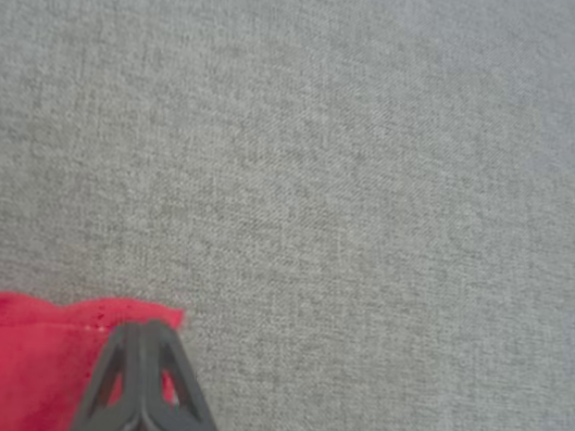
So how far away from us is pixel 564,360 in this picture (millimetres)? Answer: That's 171mm.
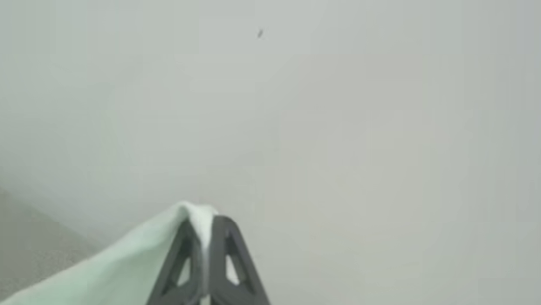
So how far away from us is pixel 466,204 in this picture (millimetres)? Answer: That's 627mm.
